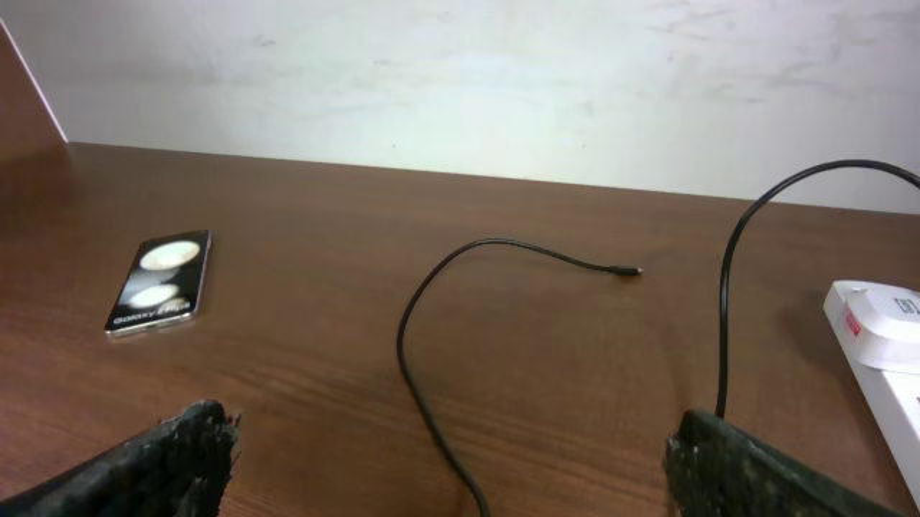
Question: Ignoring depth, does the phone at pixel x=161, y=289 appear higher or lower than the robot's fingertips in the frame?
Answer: In the frame, the phone at pixel x=161, y=289 appears higher than the robot's fingertips.

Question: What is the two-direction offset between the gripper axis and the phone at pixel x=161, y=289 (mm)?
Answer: Go 274 millimetres to the left and 134 millimetres down.

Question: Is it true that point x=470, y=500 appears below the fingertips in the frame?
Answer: Yes.

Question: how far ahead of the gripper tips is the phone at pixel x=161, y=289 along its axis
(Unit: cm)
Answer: Approx. 30.4 centimetres.

